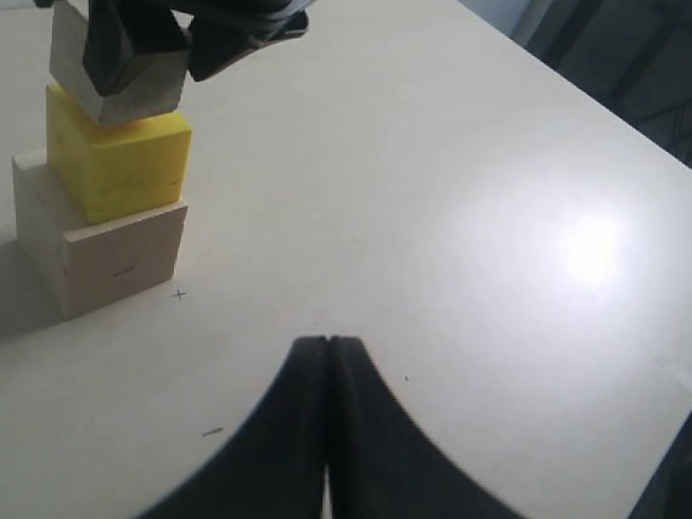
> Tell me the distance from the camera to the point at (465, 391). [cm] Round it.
46
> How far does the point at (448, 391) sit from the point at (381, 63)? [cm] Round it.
46
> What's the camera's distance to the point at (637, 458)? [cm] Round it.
47
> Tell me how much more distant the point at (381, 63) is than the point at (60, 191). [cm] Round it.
40
